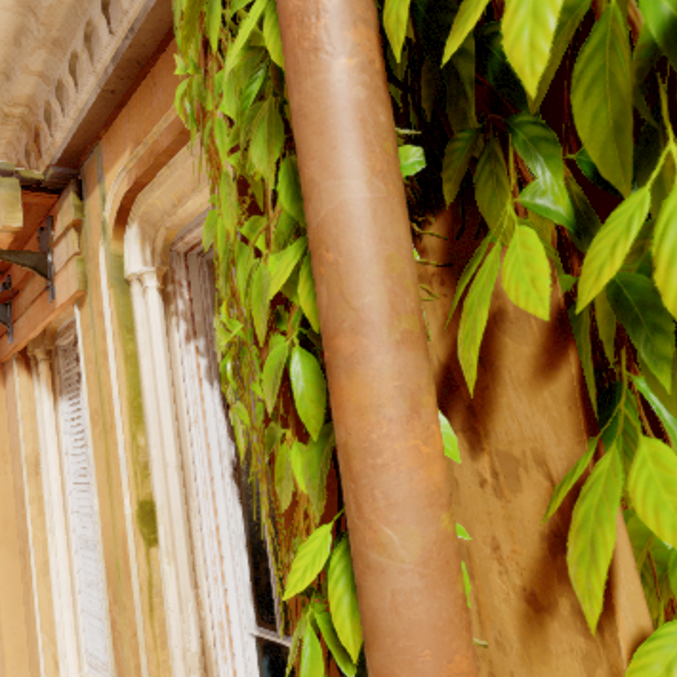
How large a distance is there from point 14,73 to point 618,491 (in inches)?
144

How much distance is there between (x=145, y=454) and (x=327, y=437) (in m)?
2.30

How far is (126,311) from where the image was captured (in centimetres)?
321

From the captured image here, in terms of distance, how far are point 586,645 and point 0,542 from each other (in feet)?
17.5

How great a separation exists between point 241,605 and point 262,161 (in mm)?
2497

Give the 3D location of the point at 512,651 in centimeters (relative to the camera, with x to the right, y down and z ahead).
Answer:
(28, 51, 100)

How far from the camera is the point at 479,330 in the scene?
3.02ft

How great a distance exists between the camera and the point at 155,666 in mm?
2918

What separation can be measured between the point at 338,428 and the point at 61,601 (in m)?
4.64

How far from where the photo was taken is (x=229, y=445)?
3104mm

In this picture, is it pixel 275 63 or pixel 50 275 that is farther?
pixel 50 275

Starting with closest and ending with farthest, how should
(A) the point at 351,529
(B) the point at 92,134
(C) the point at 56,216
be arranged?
(A) the point at 351,529 → (B) the point at 92,134 → (C) the point at 56,216

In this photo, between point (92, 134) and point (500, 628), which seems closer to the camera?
point (500, 628)

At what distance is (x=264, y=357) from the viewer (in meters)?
1.52

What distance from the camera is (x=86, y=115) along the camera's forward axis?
305 centimetres

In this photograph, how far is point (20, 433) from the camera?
4.77m

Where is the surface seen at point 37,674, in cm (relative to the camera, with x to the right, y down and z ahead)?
(-253, 282, 465)

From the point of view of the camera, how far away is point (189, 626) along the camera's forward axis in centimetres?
290

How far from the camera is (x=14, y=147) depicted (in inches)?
152

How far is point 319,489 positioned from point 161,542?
2.26 m

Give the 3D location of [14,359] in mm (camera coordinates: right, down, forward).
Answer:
(-2748, 180, 4858)

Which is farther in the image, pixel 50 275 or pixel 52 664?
pixel 52 664

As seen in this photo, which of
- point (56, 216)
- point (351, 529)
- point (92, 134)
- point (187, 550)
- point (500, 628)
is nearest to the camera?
point (351, 529)
